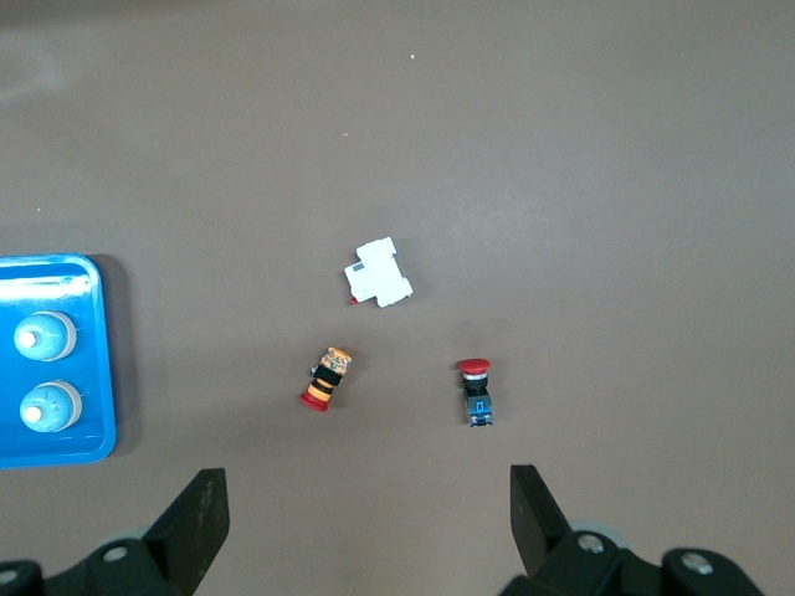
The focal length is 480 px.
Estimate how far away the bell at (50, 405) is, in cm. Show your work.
True span ≈ 6.1 cm
Edges: (50, 383), (50, 432)
Span in pixels = 432 - 383 = 49 px
Depth = focal length · true span / span in pixels = 480 · 6.1 / 49 = 59.8 cm
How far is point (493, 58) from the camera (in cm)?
59.3
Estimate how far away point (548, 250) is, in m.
0.606
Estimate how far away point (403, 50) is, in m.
0.594
